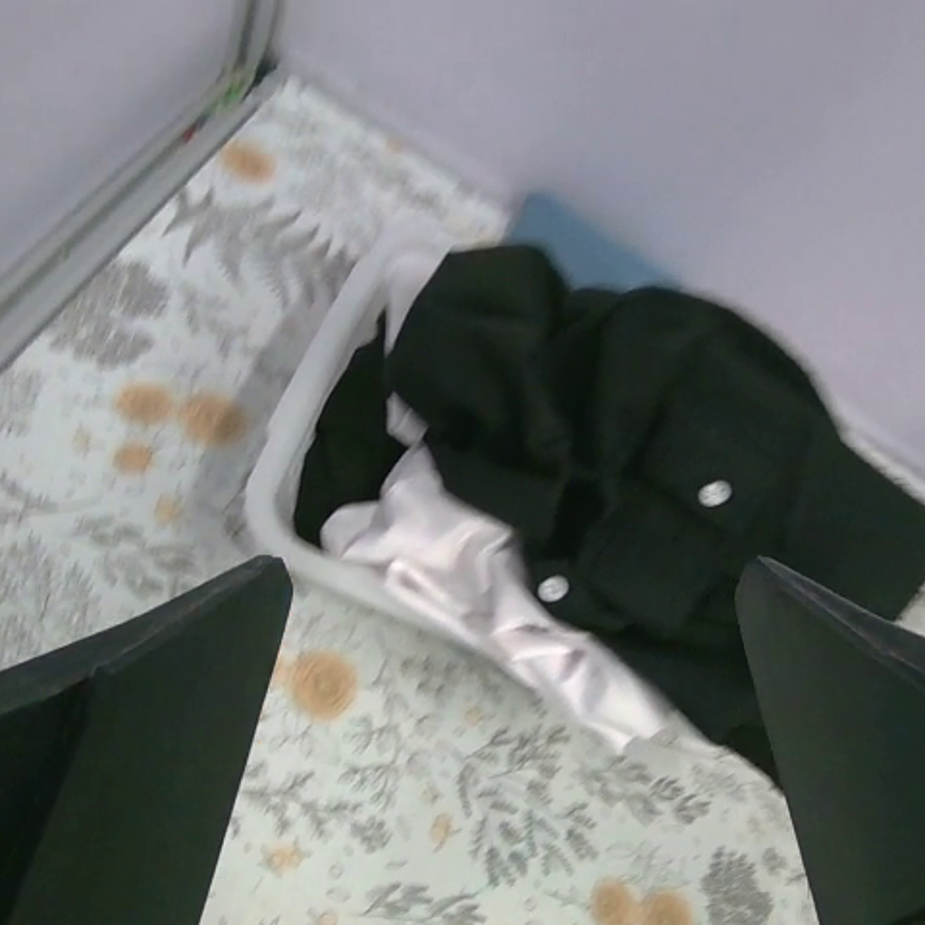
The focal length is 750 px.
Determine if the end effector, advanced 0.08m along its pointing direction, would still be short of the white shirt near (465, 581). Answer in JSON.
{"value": true}
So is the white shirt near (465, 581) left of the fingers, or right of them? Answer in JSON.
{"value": "left"}
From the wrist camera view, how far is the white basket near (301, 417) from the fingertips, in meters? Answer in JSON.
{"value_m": 0.269}
